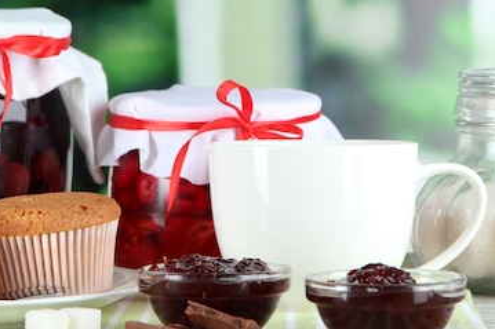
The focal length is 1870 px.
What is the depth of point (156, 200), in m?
0.954
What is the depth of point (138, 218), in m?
0.962
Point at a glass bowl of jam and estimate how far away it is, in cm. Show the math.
Pixel: (385, 303)
Endpoints: (306, 298), (463, 298)
Span in the image = 463 - 306 = 157 px
Real span ≈ 6.4 cm
Depth = focal length × real span / span in the image = 1870 × 6.4 / 157 = 76.2 cm
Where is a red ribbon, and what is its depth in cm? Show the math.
Pixel: (218, 124)
Endpoints: (108, 124), (320, 110)
Span in the image = √((320 - 108)² + (124 - 110)²) = 212 px
Real span ≈ 10.8 cm
Depth = focal length × real span / span in the image = 1870 × 10.8 / 212 = 95.3 cm
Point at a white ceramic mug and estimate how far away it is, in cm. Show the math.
Pixel: (326, 201)
Endpoints: (210, 196), (483, 209)
Span in the image = √((483 - 210)² + (209 - 196)²) = 273 px
Real span ≈ 12.3 cm
Depth = focal length × real span / span in the image = 1870 × 12.3 / 273 = 84.3 cm
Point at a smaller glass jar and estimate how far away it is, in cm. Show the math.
Pixel: (181, 157)
Endpoints: (117, 229), (283, 88)
Span in the image = √((283 - 117)² + (229 - 88)²) = 218 px
Real span ≈ 11.1 cm
Depth = focal length × real span / span in the image = 1870 × 11.1 / 218 = 95.2 cm
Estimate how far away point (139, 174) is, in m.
0.964
